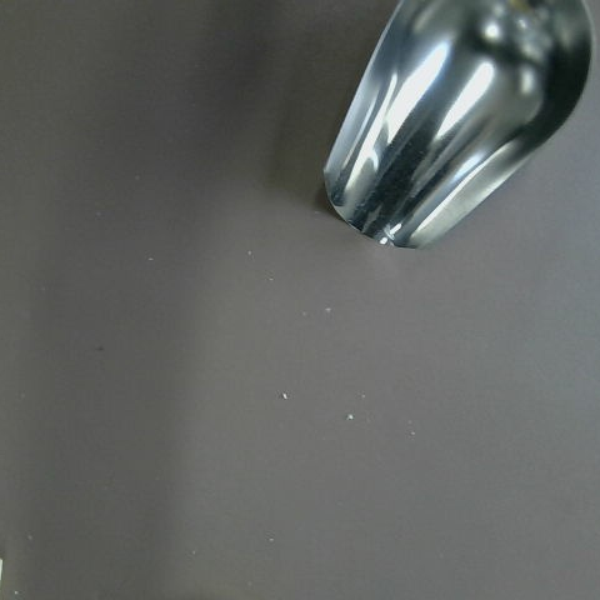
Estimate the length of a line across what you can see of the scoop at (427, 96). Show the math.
Actual size ≈ 9.4 cm
Edge pixels: (366, 69), (538, 147)
Apparent size = √((538 - 366)² + (147 - 69)²) = 189 px
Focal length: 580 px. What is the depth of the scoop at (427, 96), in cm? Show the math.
Depth = focal length × actual size / apparent size = 580 × 9.4 / 189 = 28.8 cm
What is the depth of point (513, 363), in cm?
33.2
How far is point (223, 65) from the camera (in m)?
0.306
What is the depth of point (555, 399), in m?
0.336
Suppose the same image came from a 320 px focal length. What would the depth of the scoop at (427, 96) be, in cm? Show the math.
Depth = focal length × actual size / apparent size = 320 × 9.4 / 189 = 15.9 cm
